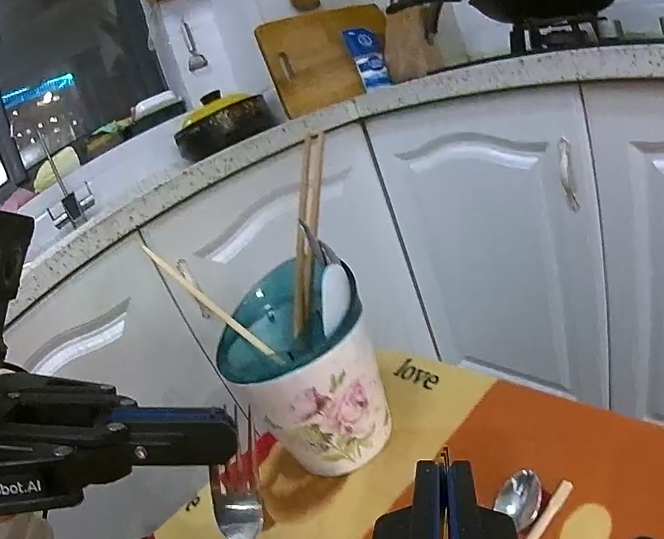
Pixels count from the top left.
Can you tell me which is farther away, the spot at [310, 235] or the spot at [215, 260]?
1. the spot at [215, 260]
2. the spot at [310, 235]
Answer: 1. the spot at [215, 260]
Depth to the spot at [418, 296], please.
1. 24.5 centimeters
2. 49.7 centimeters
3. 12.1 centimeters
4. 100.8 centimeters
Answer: 4. 100.8 centimeters
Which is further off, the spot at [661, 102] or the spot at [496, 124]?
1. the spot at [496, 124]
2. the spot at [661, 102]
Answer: 1. the spot at [496, 124]
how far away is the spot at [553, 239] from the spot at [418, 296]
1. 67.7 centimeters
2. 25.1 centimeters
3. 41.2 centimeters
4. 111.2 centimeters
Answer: 3. 41.2 centimeters
